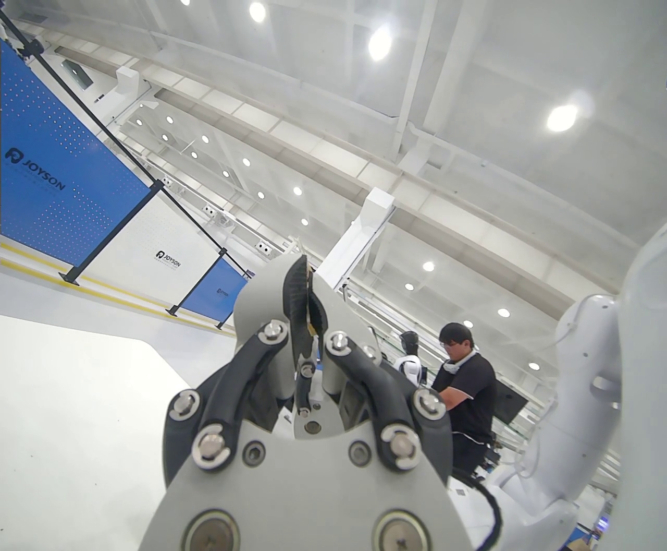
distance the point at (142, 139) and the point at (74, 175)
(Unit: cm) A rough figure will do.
923 cm
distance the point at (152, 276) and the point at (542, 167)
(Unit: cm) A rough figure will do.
823 cm
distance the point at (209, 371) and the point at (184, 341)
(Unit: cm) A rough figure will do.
51 cm
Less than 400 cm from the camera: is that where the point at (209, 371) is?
Yes
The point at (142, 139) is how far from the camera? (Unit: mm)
8530 mm
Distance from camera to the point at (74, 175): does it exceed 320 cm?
No
